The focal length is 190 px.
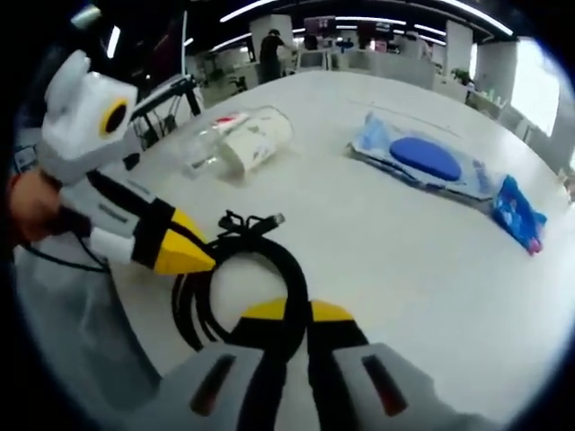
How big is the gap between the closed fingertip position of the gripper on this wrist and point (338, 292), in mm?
20

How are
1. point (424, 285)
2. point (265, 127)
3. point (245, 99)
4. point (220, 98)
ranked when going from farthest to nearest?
point (220, 98) → point (245, 99) → point (265, 127) → point (424, 285)

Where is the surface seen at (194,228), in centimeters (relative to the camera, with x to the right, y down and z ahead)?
(-8.7, 0.9, 14.4)

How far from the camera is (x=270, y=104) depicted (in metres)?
0.43

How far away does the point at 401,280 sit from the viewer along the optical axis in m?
0.13

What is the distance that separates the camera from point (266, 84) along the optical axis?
25.50 inches

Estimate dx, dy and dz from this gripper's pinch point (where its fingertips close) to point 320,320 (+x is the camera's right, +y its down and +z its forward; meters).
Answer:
(0.002, 0.000, -0.037)

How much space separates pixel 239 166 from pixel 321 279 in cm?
15.8

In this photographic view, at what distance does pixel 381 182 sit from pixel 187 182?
265 mm

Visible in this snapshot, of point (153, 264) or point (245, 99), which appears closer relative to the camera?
point (153, 264)

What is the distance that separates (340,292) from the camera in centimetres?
13.1

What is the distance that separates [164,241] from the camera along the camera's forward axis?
10.0 centimetres

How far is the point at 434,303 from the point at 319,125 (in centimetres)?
31.2

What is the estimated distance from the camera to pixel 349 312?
0.395ft

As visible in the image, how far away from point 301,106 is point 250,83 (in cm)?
424.9

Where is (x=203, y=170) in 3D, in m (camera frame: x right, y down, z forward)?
(-0.143, -0.074, 0.260)

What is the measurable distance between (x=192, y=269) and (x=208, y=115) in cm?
52.9

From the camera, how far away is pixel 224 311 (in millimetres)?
129

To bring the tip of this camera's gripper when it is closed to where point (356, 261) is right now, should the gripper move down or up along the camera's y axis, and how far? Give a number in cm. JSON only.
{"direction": "up", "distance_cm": 2.0}

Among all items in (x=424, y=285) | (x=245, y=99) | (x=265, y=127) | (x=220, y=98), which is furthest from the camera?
(x=220, y=98)

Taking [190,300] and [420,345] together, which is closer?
[420,345]

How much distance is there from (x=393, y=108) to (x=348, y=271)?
42.6cm

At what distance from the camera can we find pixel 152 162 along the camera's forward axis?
0.33 m

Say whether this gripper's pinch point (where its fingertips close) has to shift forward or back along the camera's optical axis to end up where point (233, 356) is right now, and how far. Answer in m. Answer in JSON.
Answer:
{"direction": "back", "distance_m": 0.075}

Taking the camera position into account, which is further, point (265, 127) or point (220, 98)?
point (220, 98)

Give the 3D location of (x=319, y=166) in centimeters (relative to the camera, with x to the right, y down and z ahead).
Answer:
(2.8, -6.4, 22.6)

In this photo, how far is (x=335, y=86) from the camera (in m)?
0.51
